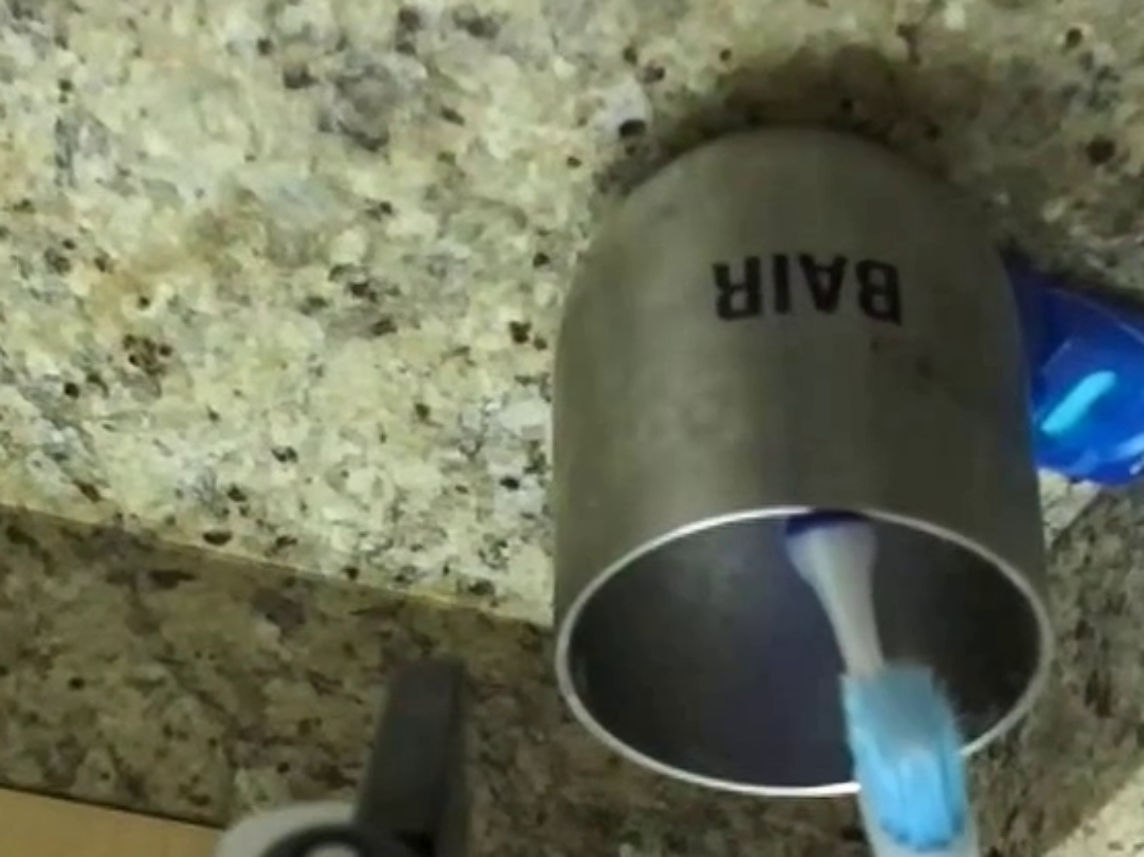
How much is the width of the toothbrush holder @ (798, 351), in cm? 7.9 cm
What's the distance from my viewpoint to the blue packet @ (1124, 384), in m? 0.308 m
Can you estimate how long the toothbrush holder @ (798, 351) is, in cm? 11.8 cm
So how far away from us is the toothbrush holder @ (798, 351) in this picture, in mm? 231 mm
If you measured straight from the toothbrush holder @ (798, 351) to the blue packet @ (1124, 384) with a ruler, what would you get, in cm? 10.8 cm
